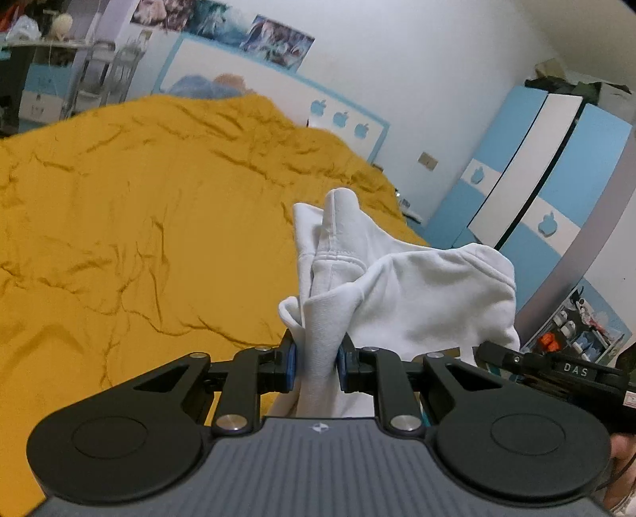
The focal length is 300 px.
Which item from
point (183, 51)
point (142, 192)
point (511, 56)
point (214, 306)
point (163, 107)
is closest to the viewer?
point (214, 306)

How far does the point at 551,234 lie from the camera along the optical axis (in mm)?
1406

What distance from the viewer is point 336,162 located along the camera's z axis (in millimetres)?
1455

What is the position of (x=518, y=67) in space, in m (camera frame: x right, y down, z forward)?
(1.789, -1.772, 1.728)

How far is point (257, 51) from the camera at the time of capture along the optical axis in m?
1.521

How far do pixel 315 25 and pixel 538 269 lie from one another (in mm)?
2111

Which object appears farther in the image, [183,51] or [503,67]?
[503,67]

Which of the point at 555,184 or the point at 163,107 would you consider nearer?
the point at 163,107

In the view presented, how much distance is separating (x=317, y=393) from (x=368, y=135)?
2096 millimetres

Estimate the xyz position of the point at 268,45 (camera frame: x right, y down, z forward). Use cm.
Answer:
(-32.4, -143.6, 151.0)

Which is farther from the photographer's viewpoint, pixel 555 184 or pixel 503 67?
pixel 503 67

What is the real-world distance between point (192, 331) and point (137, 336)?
2.85 inches

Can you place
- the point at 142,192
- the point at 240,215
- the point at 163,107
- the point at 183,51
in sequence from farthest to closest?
the point at 183,51, the point at 163,107, the point at 240,215, the point at 142,192

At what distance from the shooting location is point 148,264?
15.38 inches

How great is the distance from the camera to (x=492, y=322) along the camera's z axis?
214 mm

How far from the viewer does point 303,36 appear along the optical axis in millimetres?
1514

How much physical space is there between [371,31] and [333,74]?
444 mm

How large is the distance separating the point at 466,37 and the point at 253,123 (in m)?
1.873

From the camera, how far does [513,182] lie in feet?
5.733

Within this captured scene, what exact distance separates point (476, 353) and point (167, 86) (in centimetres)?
207.6

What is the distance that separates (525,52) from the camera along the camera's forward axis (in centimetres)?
162.6

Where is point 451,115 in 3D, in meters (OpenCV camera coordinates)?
(1.071, -1.212, 1.985)

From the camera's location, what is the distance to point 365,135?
1.938 m
